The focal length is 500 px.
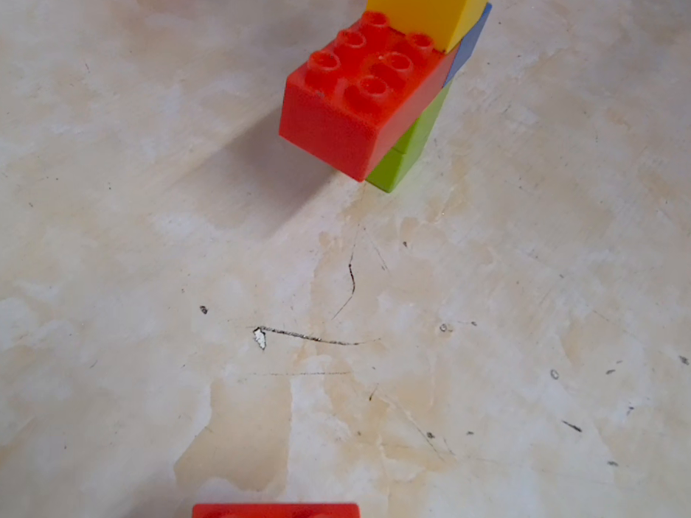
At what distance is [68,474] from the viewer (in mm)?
116

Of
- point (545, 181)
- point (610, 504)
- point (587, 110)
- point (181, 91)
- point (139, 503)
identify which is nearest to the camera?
point (139, 503)

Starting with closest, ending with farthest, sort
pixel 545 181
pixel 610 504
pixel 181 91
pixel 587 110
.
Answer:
pixel 610 504, pixel 181 91, pixel 545 181, pixel 587 110

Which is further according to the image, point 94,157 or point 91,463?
point 94,157

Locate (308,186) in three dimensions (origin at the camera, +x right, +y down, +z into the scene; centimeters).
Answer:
(-1.7, -2.8, 20.8)

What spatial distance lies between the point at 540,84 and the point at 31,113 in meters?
0.27

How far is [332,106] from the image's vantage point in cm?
14.6

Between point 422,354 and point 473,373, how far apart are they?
0.02 metres

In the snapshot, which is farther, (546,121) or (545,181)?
(546,121)

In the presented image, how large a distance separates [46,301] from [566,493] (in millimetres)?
169

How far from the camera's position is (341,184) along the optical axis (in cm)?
21.4

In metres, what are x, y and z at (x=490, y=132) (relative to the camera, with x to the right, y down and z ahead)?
(0.068, -0.057, 0.266)

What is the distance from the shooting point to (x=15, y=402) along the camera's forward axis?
122 mm

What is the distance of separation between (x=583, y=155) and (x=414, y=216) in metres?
0.11

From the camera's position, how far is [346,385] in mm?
156

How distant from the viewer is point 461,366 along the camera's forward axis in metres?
0.17

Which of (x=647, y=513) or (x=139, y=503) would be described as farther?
(x=647, y=513)

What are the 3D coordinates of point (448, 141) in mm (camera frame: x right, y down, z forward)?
(46, -51, 252)

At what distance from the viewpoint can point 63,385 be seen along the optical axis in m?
0.13

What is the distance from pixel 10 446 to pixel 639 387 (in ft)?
0.67

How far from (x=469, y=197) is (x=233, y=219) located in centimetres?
10.5

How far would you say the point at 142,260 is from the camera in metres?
0.16

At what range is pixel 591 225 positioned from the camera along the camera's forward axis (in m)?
0.24
